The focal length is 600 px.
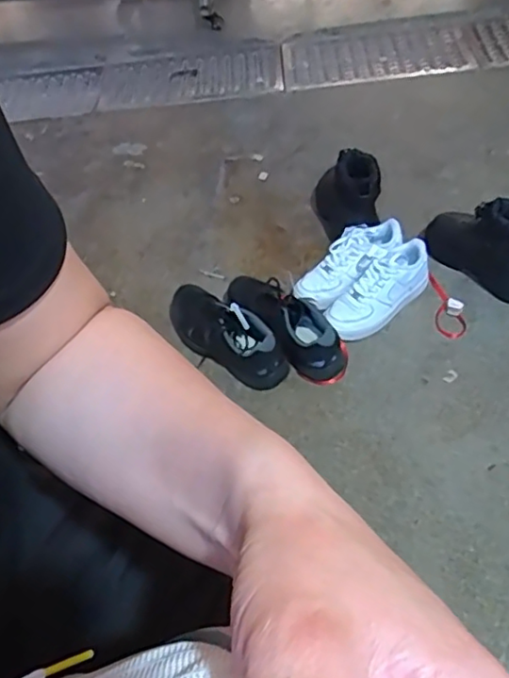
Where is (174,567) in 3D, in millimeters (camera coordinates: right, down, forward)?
(-54, 155, 404)

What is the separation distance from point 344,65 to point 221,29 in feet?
1.60

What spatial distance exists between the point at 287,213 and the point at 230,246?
16.8 cm

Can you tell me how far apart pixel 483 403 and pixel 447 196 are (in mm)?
604

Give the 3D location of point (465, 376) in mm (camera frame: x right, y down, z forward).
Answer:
(395, 71, 1112)

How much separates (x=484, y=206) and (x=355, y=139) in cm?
62.0

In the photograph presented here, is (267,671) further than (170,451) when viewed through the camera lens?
No

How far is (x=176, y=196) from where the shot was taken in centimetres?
156.4

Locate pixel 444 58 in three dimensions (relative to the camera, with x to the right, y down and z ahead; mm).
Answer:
(602, -885, 1918)

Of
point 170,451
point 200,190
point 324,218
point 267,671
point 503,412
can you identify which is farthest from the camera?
point 200,190

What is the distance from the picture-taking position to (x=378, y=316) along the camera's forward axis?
1.19m

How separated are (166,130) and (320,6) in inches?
38.25

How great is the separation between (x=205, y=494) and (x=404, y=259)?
103.1 centimetres

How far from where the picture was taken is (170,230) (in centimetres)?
151.0

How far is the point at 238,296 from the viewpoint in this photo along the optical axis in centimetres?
119.1

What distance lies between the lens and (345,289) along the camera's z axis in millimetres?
1197

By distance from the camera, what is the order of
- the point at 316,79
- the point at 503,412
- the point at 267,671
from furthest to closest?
the point at 316,79, the point at 503,412, the point at 267,671

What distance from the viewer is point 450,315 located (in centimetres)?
120.3

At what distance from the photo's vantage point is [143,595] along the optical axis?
37.9 centimetres

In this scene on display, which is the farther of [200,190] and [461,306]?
[200,190]

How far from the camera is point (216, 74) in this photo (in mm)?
1976

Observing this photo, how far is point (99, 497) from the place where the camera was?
284 millimetres

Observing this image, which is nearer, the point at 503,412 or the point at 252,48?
the point at 503,412
